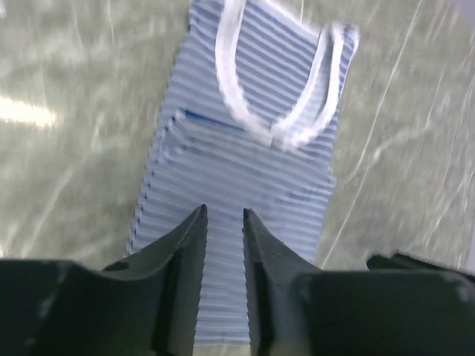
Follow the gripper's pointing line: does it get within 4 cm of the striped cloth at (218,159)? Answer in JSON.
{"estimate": false}
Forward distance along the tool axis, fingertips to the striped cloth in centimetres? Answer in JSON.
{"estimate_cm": 10.5}
